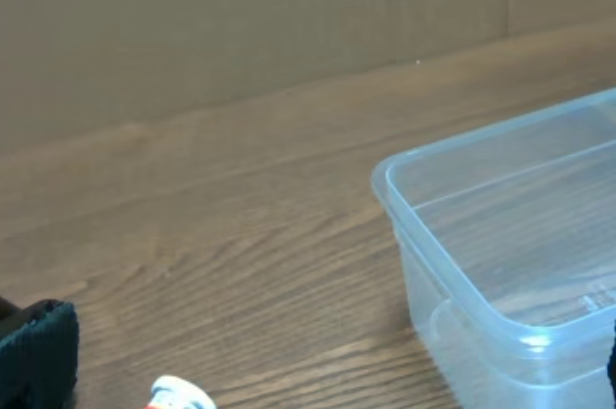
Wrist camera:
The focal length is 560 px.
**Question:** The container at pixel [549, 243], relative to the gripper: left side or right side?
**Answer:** In the photo, the container at pixel [549, 243] is found to the right of the gripper.

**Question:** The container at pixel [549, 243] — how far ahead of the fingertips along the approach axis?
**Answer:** The along-axis distance from the fingertips to the container at pixel [549, 243] works out to 0.213 m.

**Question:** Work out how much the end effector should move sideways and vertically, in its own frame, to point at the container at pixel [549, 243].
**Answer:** Aligning the claw with the container at pixel [549, 243] in the gripper's frame takes 0.129 m right and 0.141 m down.

